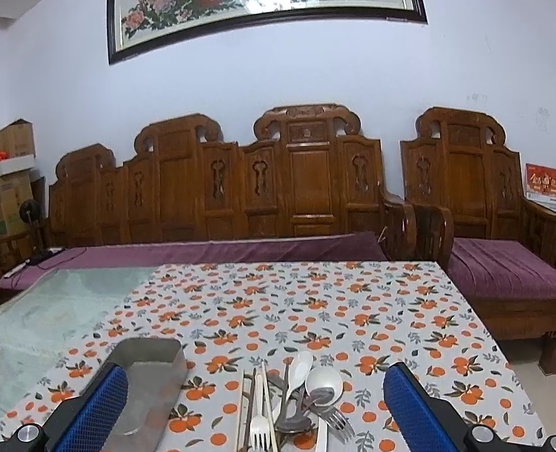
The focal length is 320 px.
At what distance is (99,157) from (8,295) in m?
0.984

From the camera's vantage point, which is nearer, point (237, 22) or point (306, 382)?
point (306, 382)

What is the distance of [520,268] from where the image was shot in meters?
0.939

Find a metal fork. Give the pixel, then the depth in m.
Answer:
[338,420], 0.329 m

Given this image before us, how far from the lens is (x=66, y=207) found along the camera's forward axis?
1.761 m

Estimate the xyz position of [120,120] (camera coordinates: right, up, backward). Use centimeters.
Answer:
(-92.0, 67.2, -166.5)

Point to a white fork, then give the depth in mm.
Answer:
[259, 430], 323 mm

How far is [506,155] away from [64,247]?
2692 millimetres

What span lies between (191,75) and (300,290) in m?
1.382

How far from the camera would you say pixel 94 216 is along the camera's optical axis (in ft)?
5.646

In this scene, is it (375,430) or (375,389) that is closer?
(375,430)

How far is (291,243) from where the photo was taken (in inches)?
55.24

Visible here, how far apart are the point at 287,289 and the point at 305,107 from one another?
41.87 inches

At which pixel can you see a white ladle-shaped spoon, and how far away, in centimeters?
(324, 378), 40.5 centimeters

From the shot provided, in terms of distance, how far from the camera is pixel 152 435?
303 mm

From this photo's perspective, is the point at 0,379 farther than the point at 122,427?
Yes

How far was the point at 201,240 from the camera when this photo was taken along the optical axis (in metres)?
1.604

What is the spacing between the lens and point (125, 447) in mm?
277

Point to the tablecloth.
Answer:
(386, 323)

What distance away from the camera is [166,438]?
32.2cm

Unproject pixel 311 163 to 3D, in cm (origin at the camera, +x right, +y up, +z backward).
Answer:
(16.1, 30.2, -150.7)
